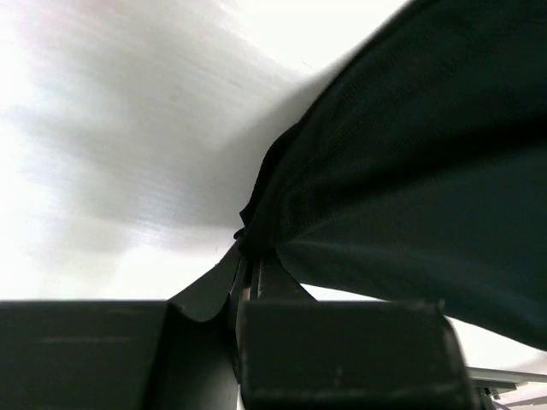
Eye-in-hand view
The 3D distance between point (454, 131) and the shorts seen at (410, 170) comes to 2.1 cm.
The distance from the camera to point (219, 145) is 12.4 cm.
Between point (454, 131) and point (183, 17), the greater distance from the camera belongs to point (454, 131).
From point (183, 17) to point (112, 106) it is 3.8 cm.
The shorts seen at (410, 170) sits 13.5 cm from the camera.
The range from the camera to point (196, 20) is 9.0 cm.
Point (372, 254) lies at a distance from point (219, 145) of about 10.3 cm.
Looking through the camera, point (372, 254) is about 17.8 cm away.
